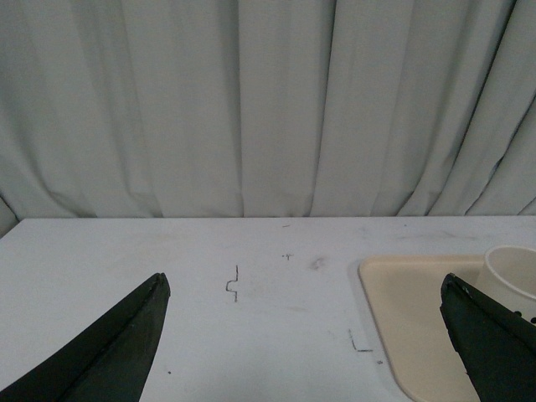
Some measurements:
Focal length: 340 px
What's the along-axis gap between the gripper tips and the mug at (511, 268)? 22.7cm
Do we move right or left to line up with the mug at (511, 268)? Right
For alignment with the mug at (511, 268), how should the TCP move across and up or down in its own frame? 28.2cm right, 19.3cm down
